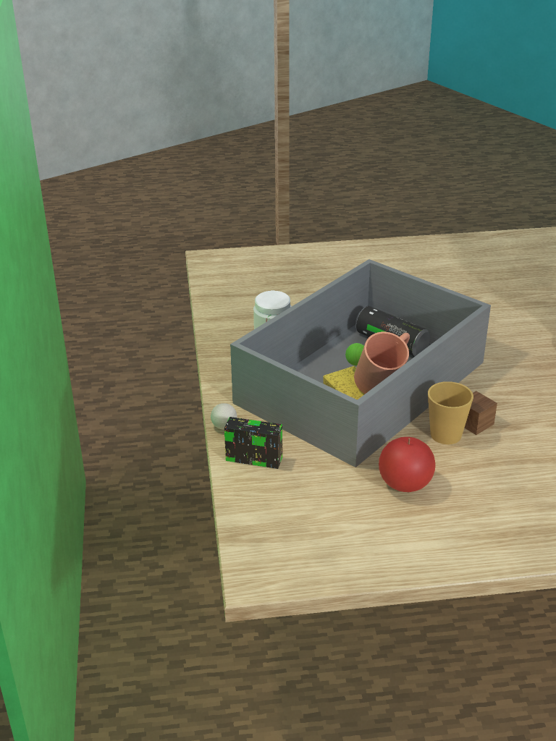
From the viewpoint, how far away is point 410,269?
2060 mm

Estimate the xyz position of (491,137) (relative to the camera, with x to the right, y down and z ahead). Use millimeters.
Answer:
(940, -1025, 4348)

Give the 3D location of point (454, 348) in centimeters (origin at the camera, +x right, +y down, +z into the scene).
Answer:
(29.5, -3.7, 165.7)

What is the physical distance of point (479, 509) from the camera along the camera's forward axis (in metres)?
1.46

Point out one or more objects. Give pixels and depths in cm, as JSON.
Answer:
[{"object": "mug", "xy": [383, 355], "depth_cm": 165.5}, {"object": "cube", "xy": [481, 414], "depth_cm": 158.2}]

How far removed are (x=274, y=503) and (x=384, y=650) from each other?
2.343ft

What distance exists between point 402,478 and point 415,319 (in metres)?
0.46

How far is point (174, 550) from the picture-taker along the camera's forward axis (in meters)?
2.27

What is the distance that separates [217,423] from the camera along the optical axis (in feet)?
5.24

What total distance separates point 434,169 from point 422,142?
0.980ft

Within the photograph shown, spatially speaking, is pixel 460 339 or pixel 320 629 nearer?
pixel 460 339

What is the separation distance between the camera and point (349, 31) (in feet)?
14.95

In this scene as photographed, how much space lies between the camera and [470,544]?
139.9cm

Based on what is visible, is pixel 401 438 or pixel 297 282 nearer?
pixel 401 438

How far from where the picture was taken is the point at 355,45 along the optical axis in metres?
4.62

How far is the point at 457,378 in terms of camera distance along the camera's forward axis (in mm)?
1714

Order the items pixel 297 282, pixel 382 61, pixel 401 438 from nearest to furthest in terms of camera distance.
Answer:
pixel 401 438 → pixel 297 282 → pixel 382 61

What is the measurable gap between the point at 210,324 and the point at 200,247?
1.66m
